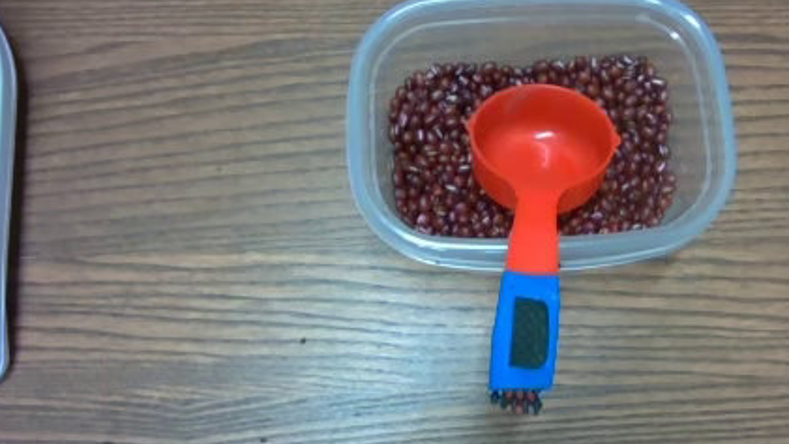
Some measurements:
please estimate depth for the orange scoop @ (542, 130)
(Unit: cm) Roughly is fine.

29 centimetres.

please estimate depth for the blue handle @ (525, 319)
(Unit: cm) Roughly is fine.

22 centimetres.

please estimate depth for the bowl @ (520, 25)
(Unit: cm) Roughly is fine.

27 centimetres.

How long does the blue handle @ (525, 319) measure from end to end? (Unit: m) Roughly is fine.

0.04 metres.

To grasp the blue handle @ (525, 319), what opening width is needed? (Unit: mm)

23 millimetres.

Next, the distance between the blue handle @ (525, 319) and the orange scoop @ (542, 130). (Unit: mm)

114 millimetres.

